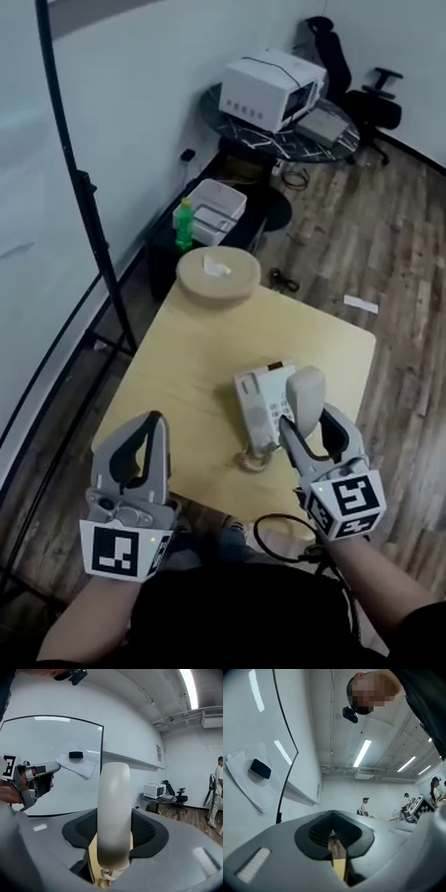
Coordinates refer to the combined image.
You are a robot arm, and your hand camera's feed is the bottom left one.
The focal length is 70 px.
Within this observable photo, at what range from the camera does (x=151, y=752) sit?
1480 mm

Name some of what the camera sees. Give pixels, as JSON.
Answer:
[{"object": "coiled cord", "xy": [106, 877]}]

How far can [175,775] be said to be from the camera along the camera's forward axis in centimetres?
184.0

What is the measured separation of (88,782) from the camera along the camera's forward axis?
58.0cm

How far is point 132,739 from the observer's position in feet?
3.609

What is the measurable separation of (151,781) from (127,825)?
6.632 ft

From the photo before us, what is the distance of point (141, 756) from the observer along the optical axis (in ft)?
4.088

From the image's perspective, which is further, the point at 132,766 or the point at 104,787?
the point at 132,766

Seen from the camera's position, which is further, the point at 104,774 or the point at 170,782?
the point at 170,782

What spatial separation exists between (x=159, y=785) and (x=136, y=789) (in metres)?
0.489

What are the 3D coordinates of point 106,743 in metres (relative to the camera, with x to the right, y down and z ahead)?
(-0.068, -0.506, 0.826)

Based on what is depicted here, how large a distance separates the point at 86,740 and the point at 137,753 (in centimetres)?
99.7

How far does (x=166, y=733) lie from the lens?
6.218ft

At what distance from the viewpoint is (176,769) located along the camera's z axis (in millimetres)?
1786

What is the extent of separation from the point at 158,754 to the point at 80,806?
2.395 m

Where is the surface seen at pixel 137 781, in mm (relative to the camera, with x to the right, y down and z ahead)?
(600, 16, 1433)

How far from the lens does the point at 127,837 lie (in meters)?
0.076

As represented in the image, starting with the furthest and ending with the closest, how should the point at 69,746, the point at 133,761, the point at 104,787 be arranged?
the point at 133,761
the point at 69,746
the point at 104,787
